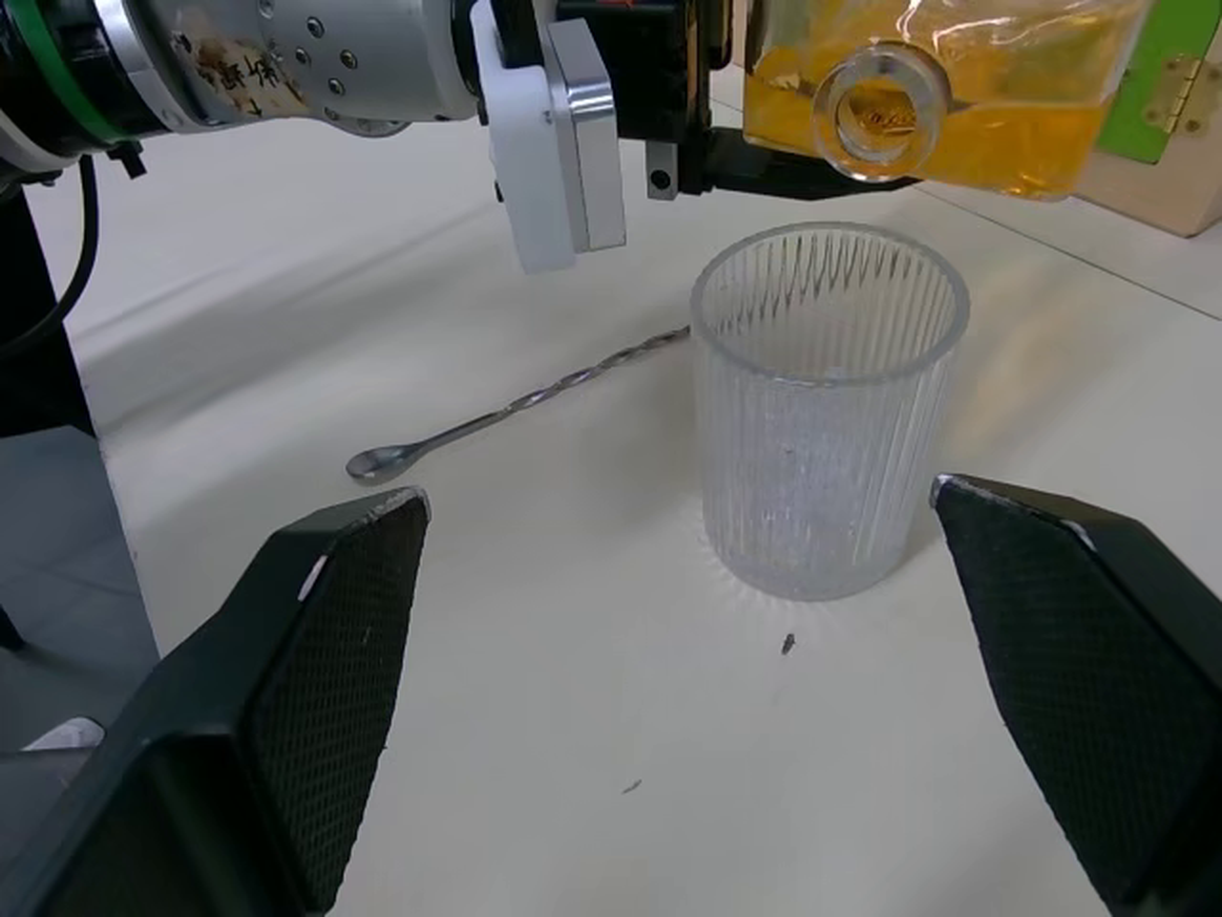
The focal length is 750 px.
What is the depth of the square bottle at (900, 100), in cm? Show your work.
Real size ≈ 7.7 cm
Opposite edges: (745, 100), (1112, 100)
Apparent size = 1112 - 745 = 367 px
Depth = focal length × real size / apparent size = 750 × 7.7 / 367 = 15.7 cm
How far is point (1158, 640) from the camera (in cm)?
6.3
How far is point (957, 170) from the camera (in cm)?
16.9
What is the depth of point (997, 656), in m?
0.09
